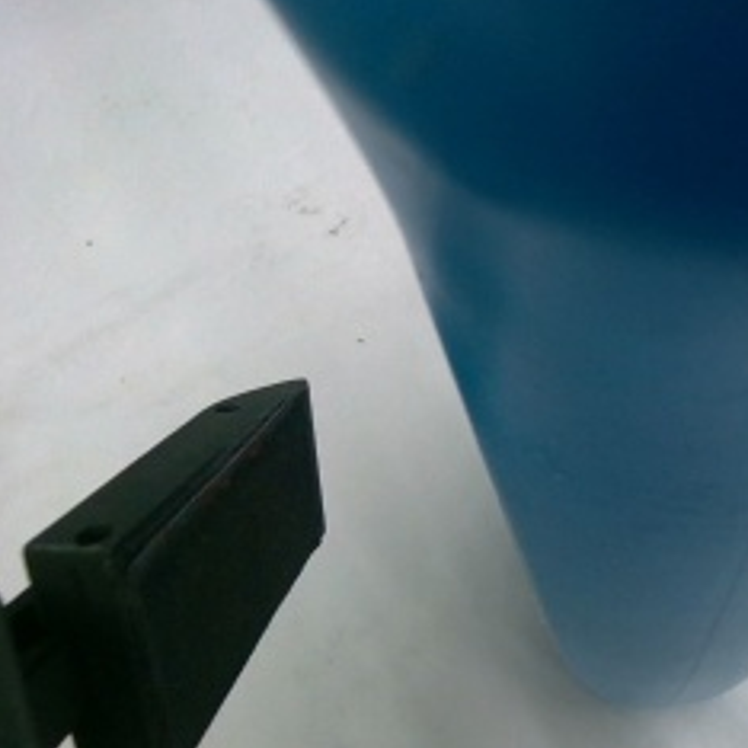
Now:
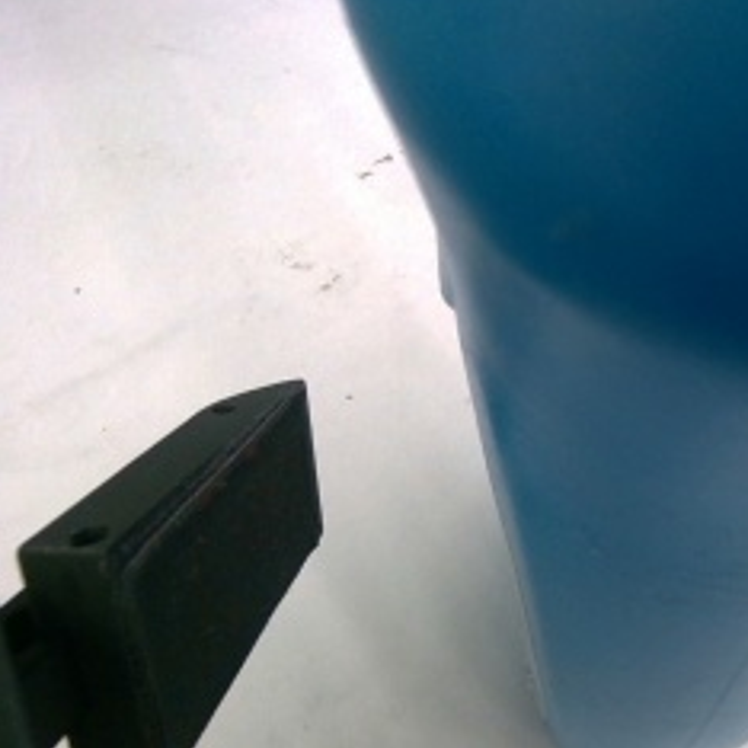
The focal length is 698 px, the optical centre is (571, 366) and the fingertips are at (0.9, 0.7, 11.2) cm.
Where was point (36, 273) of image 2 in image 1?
[48, 227]
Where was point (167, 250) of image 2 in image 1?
[175, 200]
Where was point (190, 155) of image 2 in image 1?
[192, 101]
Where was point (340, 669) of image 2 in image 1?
[361, 606]
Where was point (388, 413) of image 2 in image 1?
[399, 355]
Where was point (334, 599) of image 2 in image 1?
[352, 538]
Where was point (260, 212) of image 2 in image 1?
[265, 157]
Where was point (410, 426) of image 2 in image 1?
[421, 369]
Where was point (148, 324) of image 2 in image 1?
[160, 274]
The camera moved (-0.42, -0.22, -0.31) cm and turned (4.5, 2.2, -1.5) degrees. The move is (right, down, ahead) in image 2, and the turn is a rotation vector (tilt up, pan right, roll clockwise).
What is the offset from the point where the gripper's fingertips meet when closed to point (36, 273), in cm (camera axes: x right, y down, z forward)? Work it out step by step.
In image 1: (48, 227)
Lens distortion: small
Corrected for the turn = (48, 227) rotated by (-4.5, -2.2, 1.5) degrees = (16, 266)
Disparity in x = 16 − 36 = -20 px
Pixels from centre = 16 − 571 = -555 px
Depth = (focal length × move right − pixels from centre × move ahead) / disparity = (698 × (-0.42) − (-555) × (-0.31)) / (-20) = (-293.16 − 172.05) / (-20) = -465.21 / (-20) = 23.3 cm
Right of the camera ≈ -18.1 cm
Down from the camera ≈ -3.1 cm
From the fingertips = (right, down, depth) − fingertips = (-18.1, -3.1, 23.3) − (0.9, 0.7, 11.2) = (-19.0, -3.8, 12.1) cm
Is that point where the fingertips would close? no
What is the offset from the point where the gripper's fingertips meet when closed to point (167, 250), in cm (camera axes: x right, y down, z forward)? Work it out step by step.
In image 1: (175, 200)
Lens distortion: small
Corrected for the turn = (175, 200) rotated by (-4.5, -2.2, 1.5) degrees = (149, 243)
Disparity in x = 149 − 167 = -18 px
Pixels from centre = 149 − 571 = -422 px
Depth = (focal length × move right − pixels from centre × move ahead) / disparity = (698 × (-0.42) − (-422) × (-0.31)) / (-18) = (-293.16 − 130.82) / (-18) = -423.98 / (-18) = 23.6 cm
Right of the camera ≈ -13.8 cm
Down from the camera ≈ -4.0 cm
From the fingertips = (right, down, depth) − fingertips = (-13.8, -4.0, 23.6) − (0.9, 0.7, 11.2) = (-14.7, -4.7, 12.4) cm
Is that point where the fingertips would close? no
